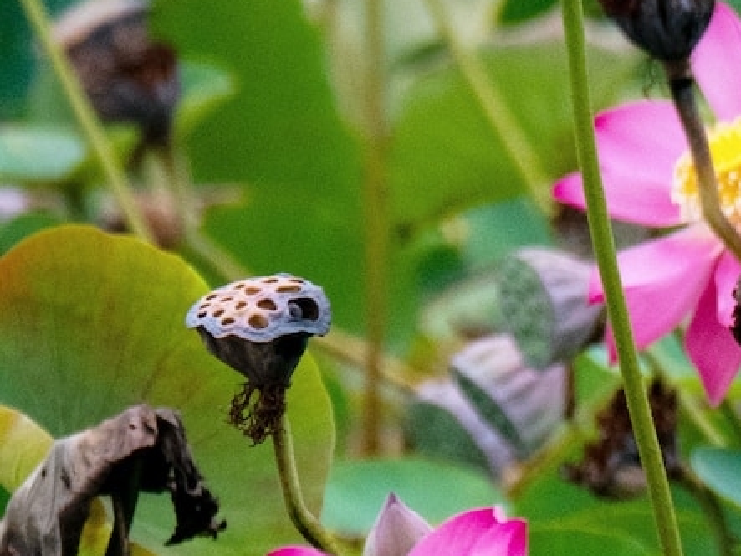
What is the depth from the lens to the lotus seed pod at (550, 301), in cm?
1322.5
